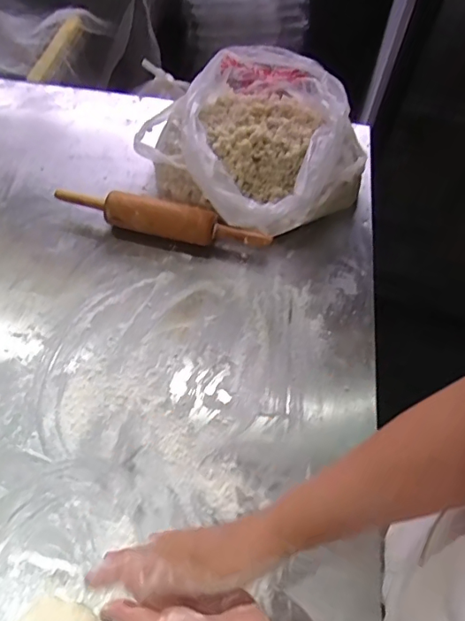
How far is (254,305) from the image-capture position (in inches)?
28.73

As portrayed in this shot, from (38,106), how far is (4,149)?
12.5 centimetres

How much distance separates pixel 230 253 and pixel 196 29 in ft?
2.55

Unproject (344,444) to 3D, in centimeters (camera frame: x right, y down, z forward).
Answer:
(14.1, 16.9, 62.7)

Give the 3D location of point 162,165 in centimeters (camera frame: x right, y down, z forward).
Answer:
(-11.6, -23.8, 81.9)

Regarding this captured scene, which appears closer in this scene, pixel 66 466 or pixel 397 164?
pixel 66 466

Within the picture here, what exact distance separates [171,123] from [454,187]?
78.1 centimetres

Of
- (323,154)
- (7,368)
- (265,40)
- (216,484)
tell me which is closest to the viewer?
(216,484)

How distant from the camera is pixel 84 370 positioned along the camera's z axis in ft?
2.17

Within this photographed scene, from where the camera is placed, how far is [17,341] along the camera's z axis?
67.8cm

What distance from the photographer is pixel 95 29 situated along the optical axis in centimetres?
110.6

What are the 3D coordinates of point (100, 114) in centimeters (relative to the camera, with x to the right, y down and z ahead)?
(-24.7, -36.6, 92.9)

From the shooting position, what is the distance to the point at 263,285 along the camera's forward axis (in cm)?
74.8

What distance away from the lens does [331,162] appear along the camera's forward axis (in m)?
0.75

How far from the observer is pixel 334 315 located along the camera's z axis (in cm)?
73.4

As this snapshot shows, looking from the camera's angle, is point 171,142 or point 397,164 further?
point 397,164

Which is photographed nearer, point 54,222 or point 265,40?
point 54,222

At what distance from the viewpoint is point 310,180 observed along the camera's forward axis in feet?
2.31

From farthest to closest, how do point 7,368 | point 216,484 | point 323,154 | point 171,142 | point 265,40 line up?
1. point 265,40
2. point 171,142
3. point 323,154
4. point 7,368
5. point 216,484

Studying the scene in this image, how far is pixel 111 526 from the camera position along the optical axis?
0.56 meters

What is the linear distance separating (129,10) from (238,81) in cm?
43.1

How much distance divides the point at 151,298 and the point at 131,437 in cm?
20.8

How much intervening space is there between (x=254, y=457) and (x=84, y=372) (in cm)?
24.9
